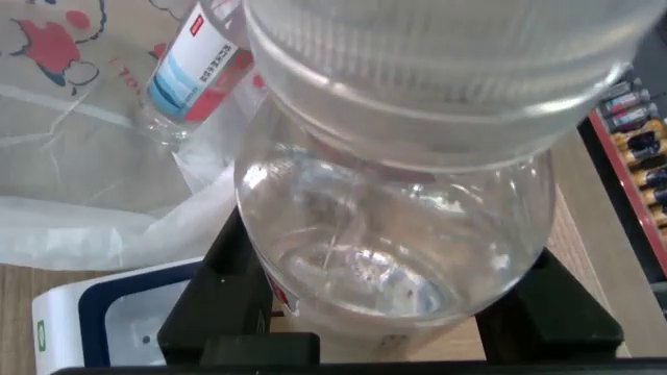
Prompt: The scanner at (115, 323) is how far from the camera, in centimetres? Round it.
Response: approximately 20 cm

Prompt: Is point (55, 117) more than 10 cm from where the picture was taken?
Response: yes

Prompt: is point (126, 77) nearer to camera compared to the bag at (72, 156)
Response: no

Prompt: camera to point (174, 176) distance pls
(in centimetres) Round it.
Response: approximately 31 cm

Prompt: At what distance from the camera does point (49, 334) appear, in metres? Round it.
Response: approximately 0.19 m

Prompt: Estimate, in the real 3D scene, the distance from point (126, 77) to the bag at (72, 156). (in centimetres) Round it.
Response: approximately 9 cm

